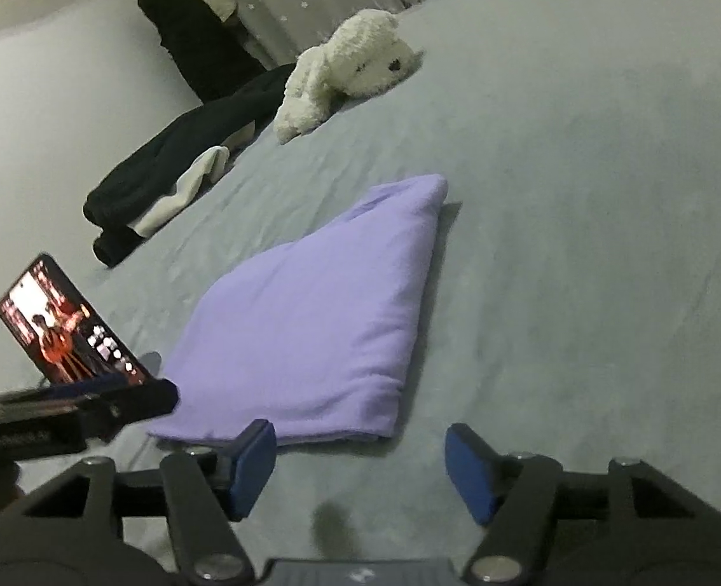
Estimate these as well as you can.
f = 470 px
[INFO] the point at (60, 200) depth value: 1687 mm
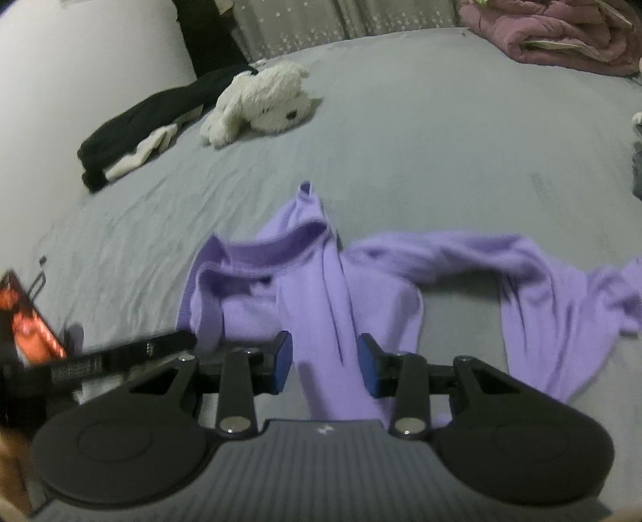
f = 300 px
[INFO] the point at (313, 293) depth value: 216 mm
